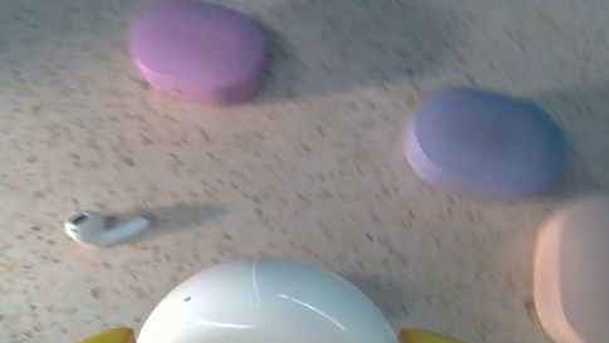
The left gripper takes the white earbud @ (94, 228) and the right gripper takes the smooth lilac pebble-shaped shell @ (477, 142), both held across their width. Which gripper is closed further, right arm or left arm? left arm
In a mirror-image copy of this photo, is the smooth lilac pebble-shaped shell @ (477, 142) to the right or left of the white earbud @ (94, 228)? left
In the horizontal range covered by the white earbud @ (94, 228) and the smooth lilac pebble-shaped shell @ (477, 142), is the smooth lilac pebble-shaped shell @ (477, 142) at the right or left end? right
